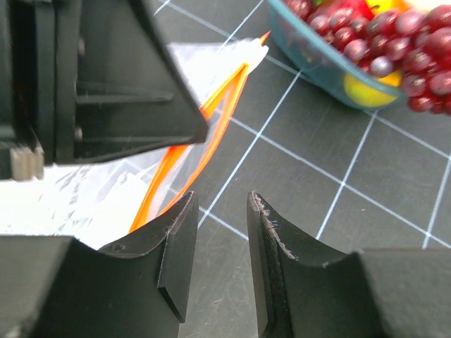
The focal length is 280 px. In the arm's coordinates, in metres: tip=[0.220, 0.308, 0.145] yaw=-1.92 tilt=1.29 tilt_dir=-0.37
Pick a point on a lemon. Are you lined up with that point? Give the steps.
Lemon: pixel (367, 96)
Spot straight below the gripper: (213, 241)
Gap right in the image ~ 0.163 m
Gap up in the image ~ 0.150 m
Image right, in the arm's axes = (cos(yaw), sin(yaw)) = (cos(-1.92), sin(-1.92)) = (-0.342, -0.940)
Image up, in the arm's axes = (-sin(yaw), cos(yaw)) = (0.940, -0.342)
Move = gap right * image right + gap up * image up = 0.163 * (-0.342, -0.940) + 0.150 * (0.940, -0.342) = (0.085, -0.205) m
New position = tip + move = (0.220, 0.308) + (0.085, -0.205) = (0.305, 0.103) m
Distance to move = sqrt(0.085**2 + (-0.205)**2) = 0.222 m
Lined up (within 0.02 m)? 0.222 >= 0.02, so no
